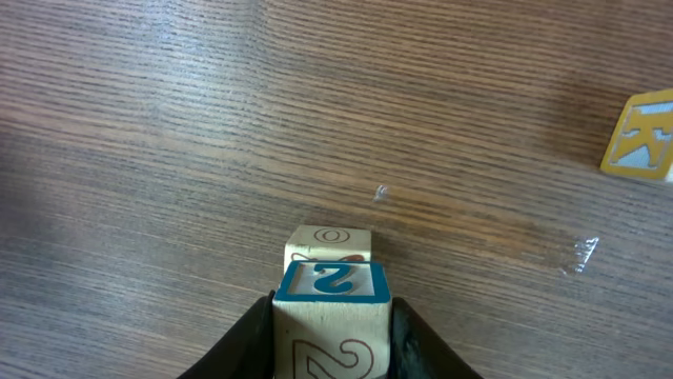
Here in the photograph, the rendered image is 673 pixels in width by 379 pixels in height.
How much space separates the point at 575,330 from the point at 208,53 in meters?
0.194

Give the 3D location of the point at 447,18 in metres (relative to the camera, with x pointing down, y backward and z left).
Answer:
(-0.066, -0.131, -0.044)

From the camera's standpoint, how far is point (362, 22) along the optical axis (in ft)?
0.443

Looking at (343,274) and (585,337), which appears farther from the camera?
(585,337)

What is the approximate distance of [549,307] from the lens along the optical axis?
0.468ft

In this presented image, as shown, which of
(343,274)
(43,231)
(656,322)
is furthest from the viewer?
(43,231)

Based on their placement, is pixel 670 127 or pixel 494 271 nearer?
pixel 670 127

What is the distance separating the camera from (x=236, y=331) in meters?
0.071

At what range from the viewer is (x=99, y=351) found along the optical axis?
17.0 centimetres

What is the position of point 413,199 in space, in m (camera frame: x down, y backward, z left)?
(0.005, -0.142, -0.034)

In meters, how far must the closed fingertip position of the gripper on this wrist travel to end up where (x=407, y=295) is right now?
0.064

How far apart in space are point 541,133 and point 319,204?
0.094 m

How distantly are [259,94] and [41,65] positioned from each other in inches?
4.02

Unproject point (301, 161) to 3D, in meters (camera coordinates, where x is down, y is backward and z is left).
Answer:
(-0.011, -0.145, 0.014)

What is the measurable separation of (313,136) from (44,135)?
0.127 m

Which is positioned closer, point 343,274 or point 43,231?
point 343,274

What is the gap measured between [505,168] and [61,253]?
0.681 feet

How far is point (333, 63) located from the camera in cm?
13.8

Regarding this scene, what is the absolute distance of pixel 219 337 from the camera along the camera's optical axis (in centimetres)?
16.1

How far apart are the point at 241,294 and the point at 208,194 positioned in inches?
1.90

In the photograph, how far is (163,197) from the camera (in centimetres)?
15.4

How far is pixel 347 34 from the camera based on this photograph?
136 mm

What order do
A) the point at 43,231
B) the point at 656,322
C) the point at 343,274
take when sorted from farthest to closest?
the point at 43,231, the point at 656,322, the point at 343,274

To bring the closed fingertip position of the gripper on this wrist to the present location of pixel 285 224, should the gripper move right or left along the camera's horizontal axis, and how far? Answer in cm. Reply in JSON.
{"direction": "left", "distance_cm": 2.1}

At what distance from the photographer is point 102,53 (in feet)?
0.487

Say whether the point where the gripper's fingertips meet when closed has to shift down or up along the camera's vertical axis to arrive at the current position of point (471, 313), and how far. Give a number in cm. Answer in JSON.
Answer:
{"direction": "down", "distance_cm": 1.9}

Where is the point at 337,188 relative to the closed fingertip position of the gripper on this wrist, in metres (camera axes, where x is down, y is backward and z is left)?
(-0.035, -0.050, -0.002)
